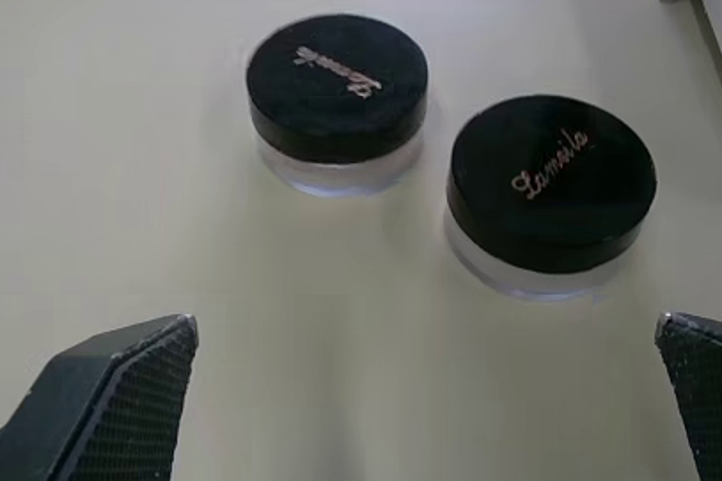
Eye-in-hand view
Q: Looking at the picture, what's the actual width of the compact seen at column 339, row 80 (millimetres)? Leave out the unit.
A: 49
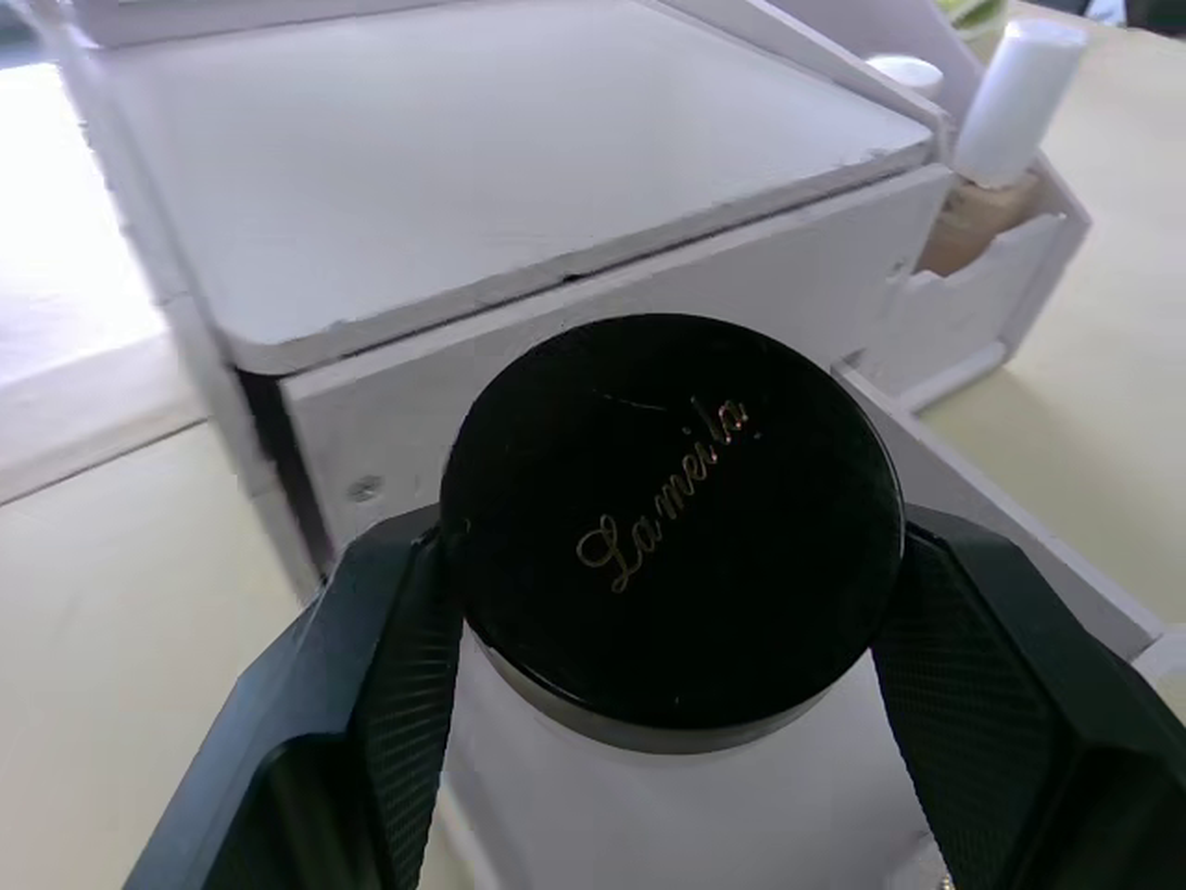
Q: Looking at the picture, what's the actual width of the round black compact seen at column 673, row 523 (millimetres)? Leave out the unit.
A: 49
